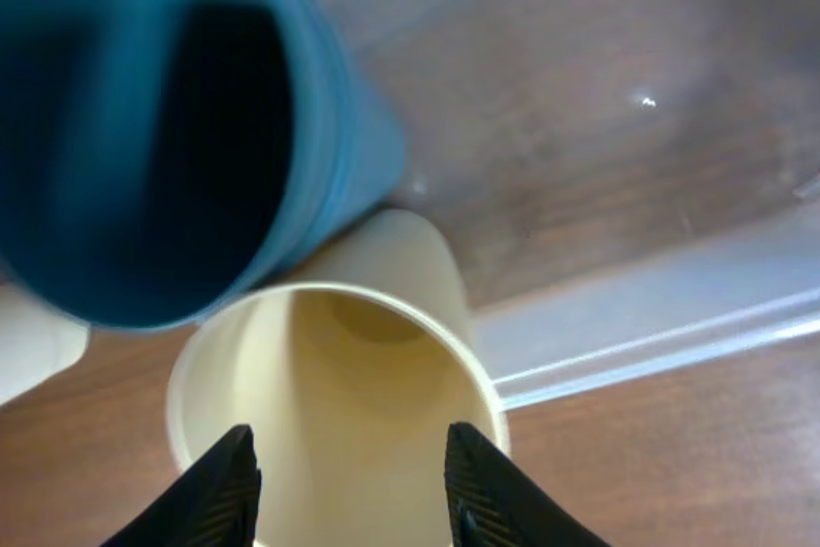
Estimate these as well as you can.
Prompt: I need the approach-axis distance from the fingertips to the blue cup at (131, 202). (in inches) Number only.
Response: 3

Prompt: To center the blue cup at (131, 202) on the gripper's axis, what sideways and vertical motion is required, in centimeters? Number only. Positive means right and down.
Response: -7, -3

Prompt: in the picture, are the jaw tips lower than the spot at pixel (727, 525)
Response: no

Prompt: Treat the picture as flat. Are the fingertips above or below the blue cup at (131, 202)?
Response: below

